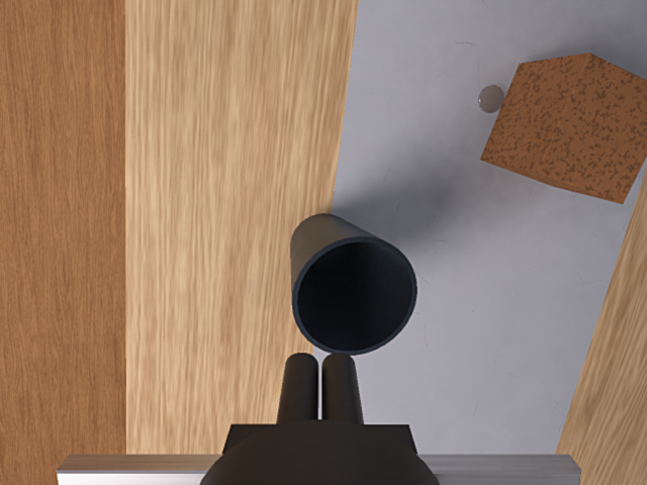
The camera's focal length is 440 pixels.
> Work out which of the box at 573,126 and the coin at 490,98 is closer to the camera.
the box
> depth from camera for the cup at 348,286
32.3 cm
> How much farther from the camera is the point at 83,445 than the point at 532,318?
86.0 cm
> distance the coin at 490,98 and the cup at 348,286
17.8 cm
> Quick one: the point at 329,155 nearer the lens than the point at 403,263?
no
